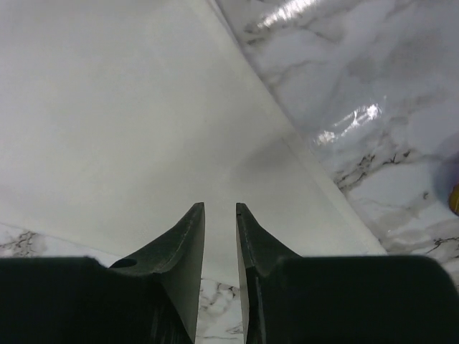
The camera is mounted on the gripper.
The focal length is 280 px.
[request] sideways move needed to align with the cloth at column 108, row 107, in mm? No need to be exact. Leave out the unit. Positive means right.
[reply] -70
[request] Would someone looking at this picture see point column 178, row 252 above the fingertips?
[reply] no
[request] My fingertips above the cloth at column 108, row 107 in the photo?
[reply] no
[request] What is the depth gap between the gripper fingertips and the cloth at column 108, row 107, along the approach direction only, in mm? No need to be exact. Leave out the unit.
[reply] 62
